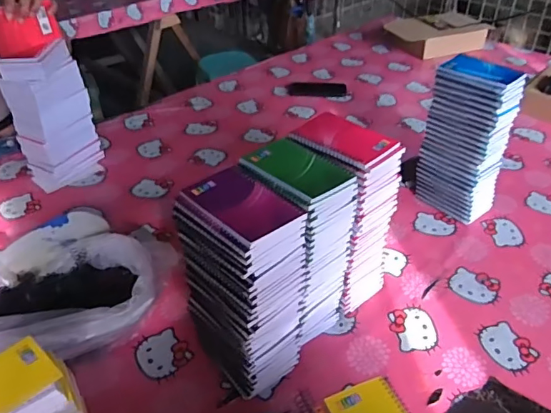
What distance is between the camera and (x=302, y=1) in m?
2.410

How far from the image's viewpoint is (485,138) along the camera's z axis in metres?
0.848

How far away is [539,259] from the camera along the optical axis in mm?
886

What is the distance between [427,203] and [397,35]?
94.8cm

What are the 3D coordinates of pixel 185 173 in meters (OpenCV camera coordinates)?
(-0.208, -0.077, 1.138)

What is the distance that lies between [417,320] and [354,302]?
107mm

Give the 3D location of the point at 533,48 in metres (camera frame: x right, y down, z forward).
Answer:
(0.998, -0.613, 1.818)

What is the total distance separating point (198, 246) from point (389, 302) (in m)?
0.374

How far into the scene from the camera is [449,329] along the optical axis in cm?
75.3

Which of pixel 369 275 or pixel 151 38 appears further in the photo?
pixel 151 38

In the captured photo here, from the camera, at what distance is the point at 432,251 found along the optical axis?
89.6cm

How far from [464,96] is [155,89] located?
225.4 centimetres

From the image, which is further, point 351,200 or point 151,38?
point 151,38

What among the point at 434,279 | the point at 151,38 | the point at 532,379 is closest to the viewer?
the point at 532,379

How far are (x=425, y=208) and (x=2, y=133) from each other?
99.4cm

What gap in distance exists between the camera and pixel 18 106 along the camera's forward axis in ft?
3.332

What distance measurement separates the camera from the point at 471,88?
2.730 feet

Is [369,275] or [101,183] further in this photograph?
[101,183]

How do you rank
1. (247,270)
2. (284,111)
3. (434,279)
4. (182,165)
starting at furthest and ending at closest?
(284,111) → (182,165) → (434,279) → (247,270)

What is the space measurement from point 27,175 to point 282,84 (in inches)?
29.95

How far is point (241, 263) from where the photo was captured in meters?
0.514

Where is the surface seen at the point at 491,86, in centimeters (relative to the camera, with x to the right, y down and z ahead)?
(36.7, -20.5, 80.3)

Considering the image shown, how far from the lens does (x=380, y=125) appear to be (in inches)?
51.38
